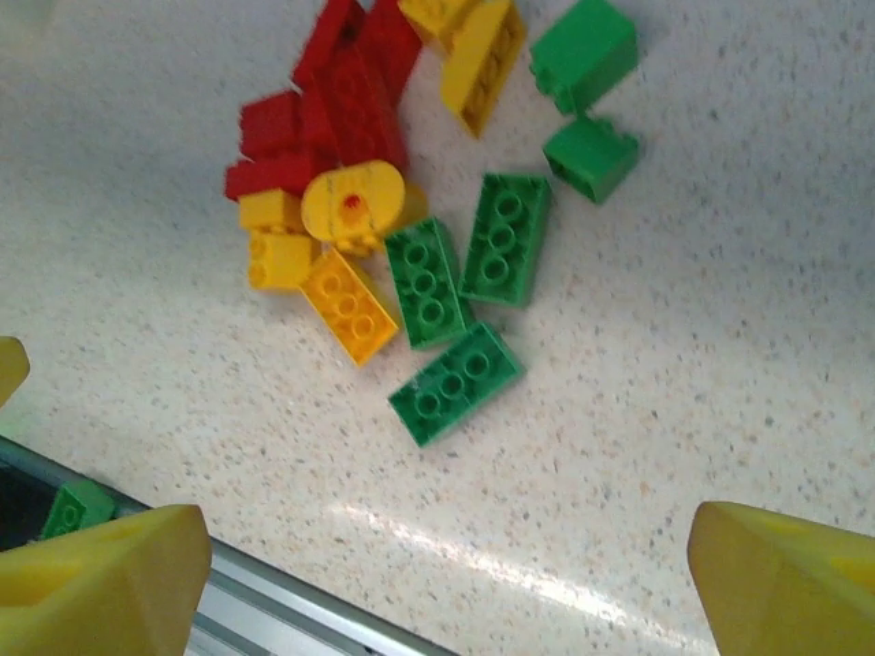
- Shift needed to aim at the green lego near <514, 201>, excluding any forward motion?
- Right: 35 mm, up: 13 mm.
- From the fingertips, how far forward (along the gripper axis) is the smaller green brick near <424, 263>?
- 196 mm.
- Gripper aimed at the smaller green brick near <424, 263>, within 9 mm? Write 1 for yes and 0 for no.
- 0
